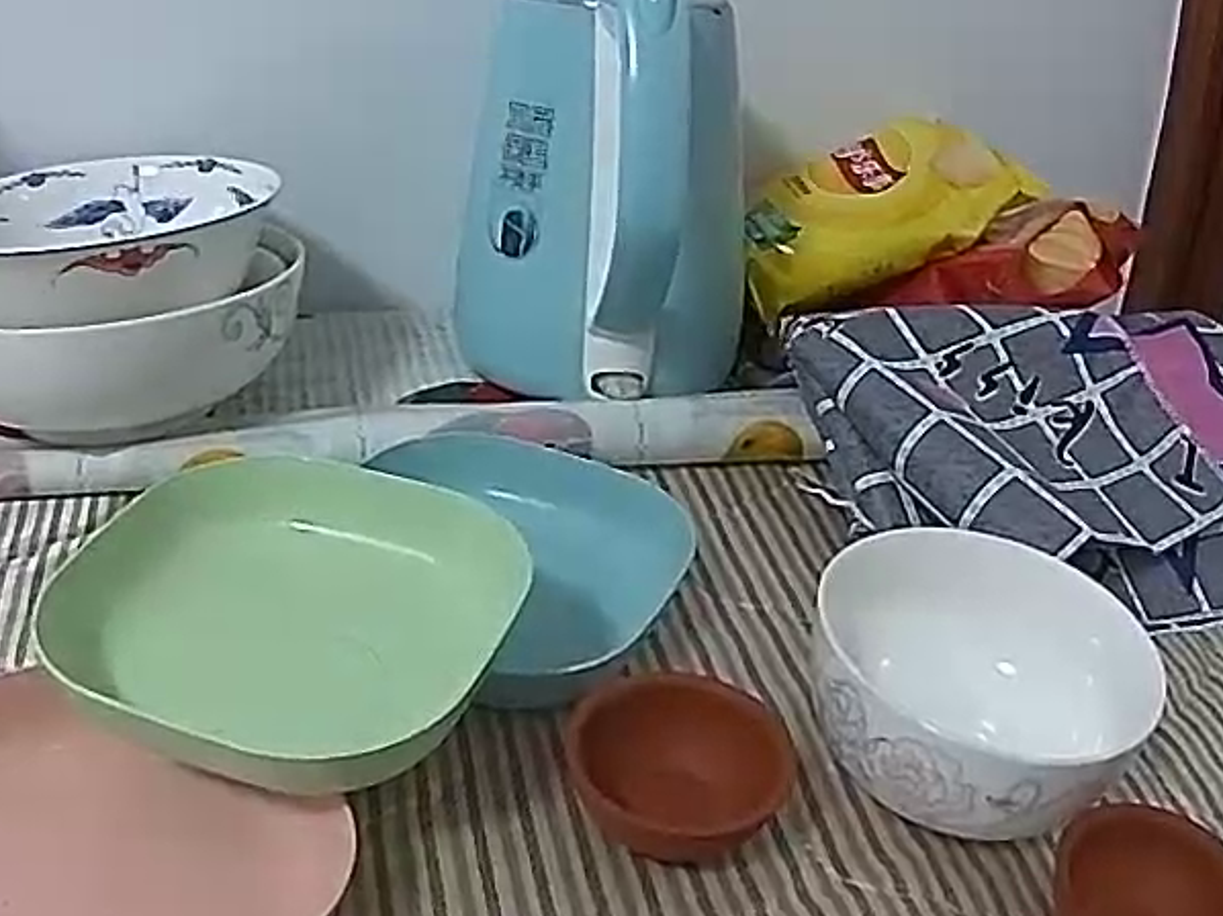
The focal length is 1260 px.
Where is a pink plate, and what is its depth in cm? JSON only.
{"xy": [78, 888], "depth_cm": 35.7}
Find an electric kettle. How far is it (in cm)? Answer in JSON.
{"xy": [600, 242], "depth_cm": 54.6}
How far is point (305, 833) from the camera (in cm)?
36.1
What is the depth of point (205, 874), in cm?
36.1
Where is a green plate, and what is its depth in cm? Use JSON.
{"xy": [270, 620], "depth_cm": 41.6}
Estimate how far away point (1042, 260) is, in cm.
58.3
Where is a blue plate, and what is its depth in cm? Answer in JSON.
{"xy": [612, 546], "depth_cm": 50.1}
